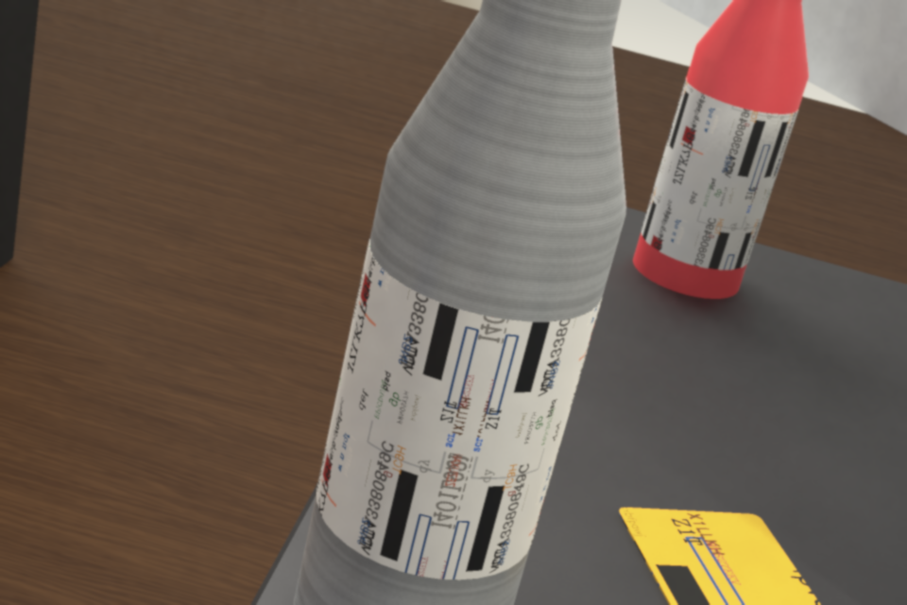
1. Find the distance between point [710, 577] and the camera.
Around 48.0 centimetres.
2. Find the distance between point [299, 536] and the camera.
Around 45.2 centimetres.
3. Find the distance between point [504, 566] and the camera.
Around 38.8 centimetres.
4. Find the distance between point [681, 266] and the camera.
Around 68.5 centimetres.
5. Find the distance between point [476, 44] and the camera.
Around 34.2 centimetres.
